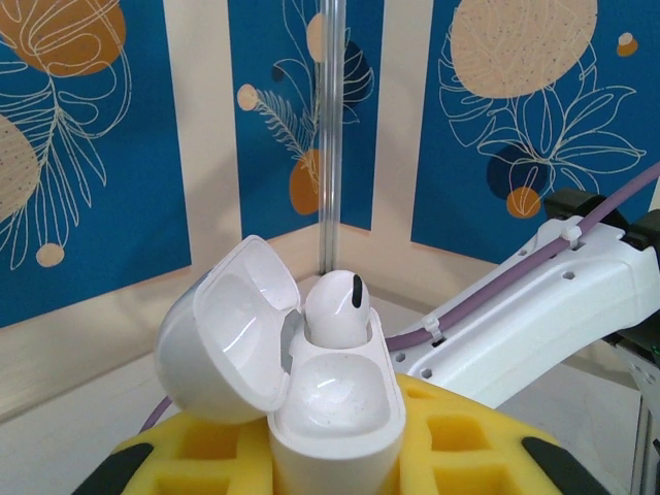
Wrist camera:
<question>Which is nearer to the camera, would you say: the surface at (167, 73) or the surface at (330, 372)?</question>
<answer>surface at (330, 372)</answer>
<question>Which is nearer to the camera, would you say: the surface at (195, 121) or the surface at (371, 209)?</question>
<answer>surface at (195, 121)</answer>
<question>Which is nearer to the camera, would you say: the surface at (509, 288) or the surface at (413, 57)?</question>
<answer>surface at (509, 288)</answer>
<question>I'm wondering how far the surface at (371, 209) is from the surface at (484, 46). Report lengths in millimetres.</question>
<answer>413</answer>
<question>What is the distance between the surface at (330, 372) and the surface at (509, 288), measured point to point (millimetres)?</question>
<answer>183</answer>
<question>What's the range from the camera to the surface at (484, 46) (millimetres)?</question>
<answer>734</answer>
